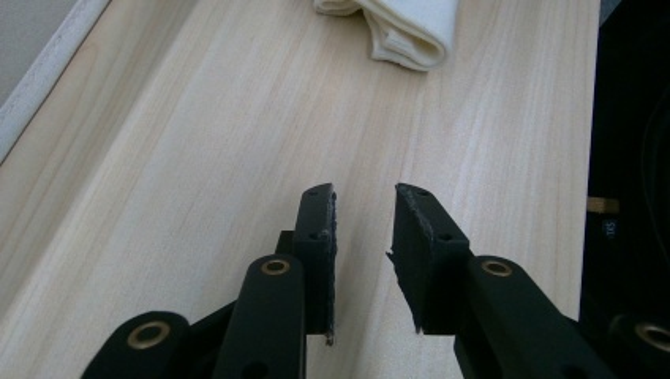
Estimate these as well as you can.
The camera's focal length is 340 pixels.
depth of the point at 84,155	14.3 centimetres
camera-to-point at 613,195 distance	26.1 centimetres
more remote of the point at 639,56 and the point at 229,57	the point at 639,56
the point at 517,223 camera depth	14.9 centimetres
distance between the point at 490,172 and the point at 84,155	17.6 centimetres
